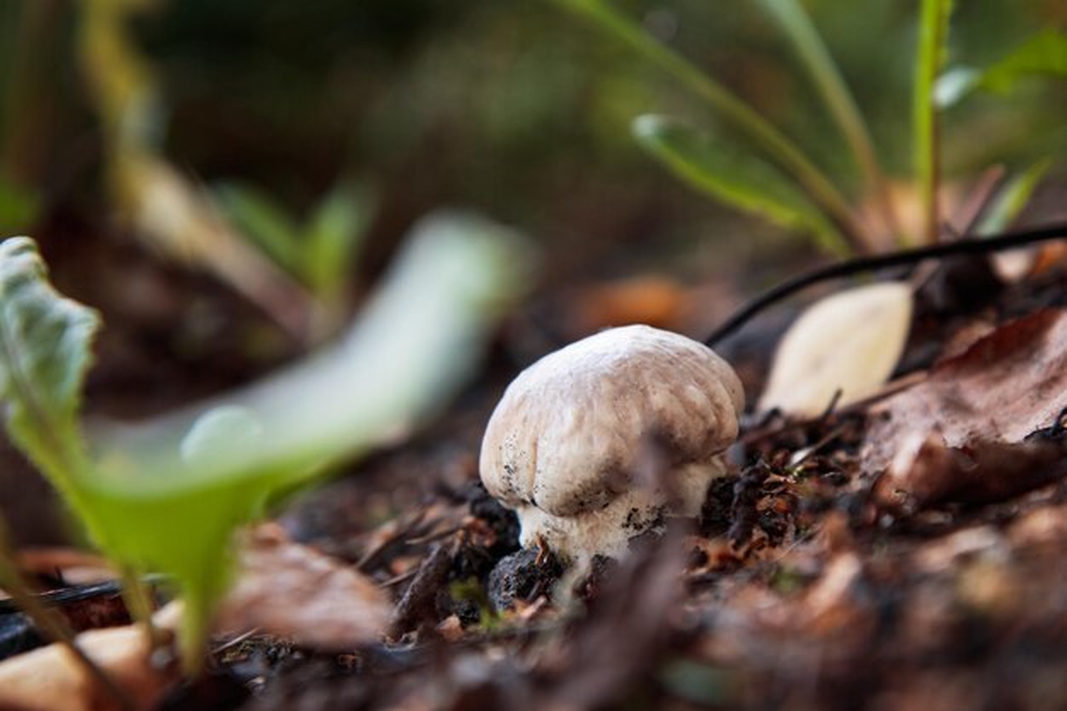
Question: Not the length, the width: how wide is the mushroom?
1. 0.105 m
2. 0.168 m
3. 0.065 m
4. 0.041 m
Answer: 4

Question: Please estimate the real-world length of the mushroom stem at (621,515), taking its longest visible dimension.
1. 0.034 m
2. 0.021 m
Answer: 1

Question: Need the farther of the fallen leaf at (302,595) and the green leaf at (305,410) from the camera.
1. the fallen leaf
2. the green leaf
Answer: 1

